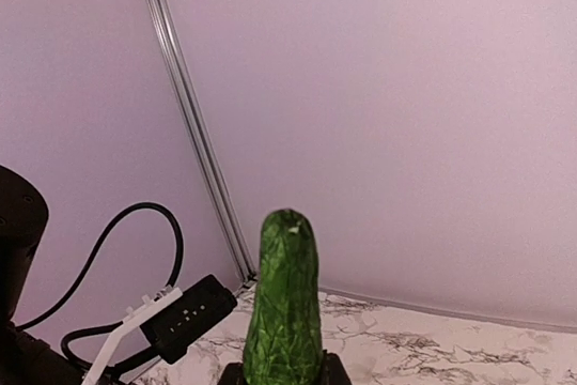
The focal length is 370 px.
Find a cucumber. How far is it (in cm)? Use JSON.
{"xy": [283, 347], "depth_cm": 7.5}
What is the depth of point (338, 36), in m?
0.50
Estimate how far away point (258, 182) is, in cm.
74.3
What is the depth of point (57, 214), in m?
0.58
